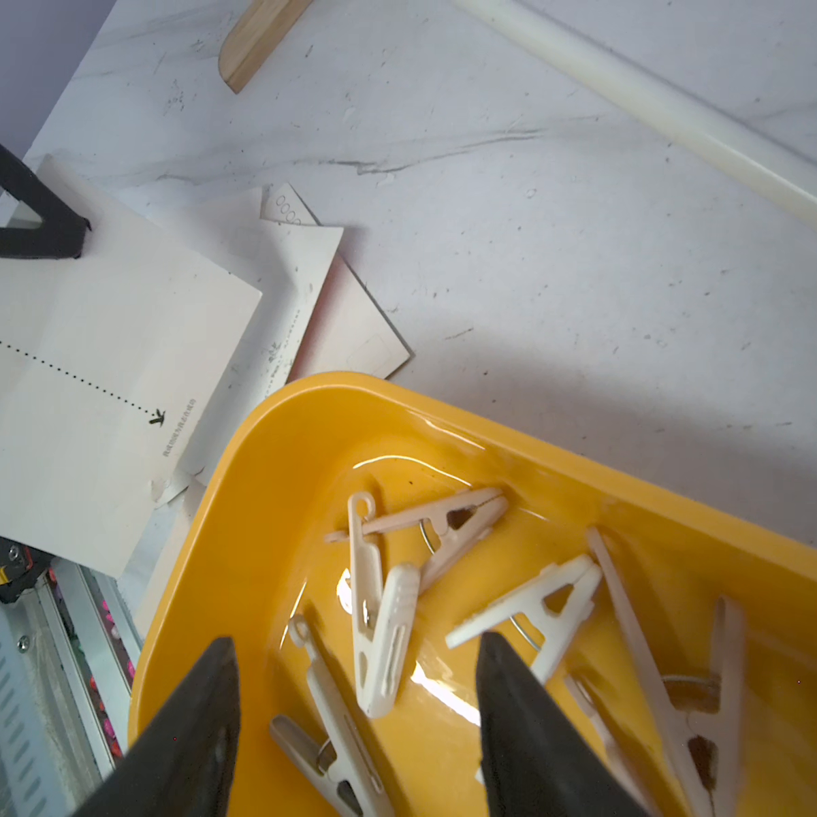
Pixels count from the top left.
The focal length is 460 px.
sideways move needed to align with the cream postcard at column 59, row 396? For the cream postcard at column 59, row 396: 12.7 cm to the left.
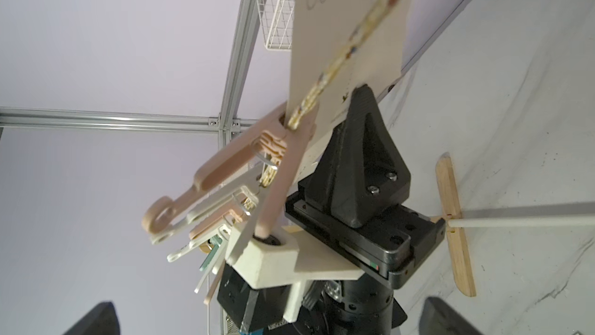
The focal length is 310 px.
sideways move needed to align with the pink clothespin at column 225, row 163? For the pink clothespin at column 225, row 163: 1.7 cm to the left.
